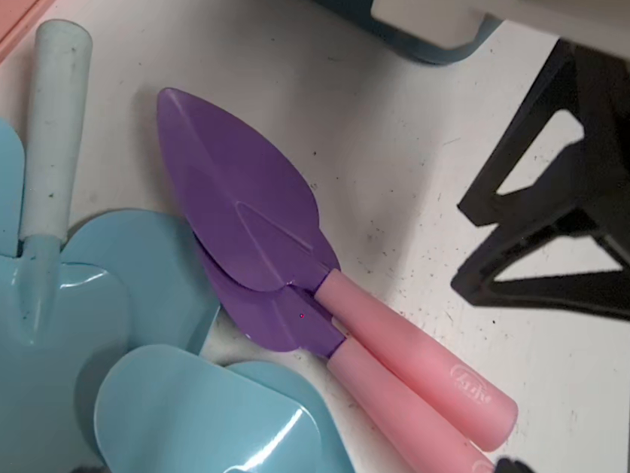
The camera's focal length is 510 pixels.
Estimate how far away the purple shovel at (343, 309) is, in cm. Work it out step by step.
Real size ≈ 18.3 cm
Edges: (157, 109), (447, 420)
Apparent size = √((447 − 157)² + (420 − 109)²) = 425 px
Distance from the camera = focal length × real size ÷ apparent size = 510 × 18.3 ÷ 425 = 22.0 cm
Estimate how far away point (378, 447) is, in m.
0.230
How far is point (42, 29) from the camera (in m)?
0.234
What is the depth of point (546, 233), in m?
0.153
